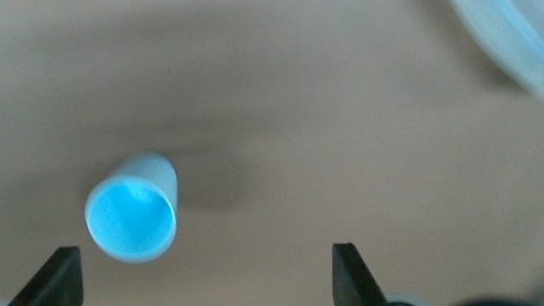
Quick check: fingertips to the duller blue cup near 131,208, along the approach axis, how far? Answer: 26.1cm
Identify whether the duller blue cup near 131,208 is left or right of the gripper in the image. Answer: left
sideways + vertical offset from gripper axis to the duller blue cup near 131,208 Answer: left by 9.3cm, then down by 8.6cm
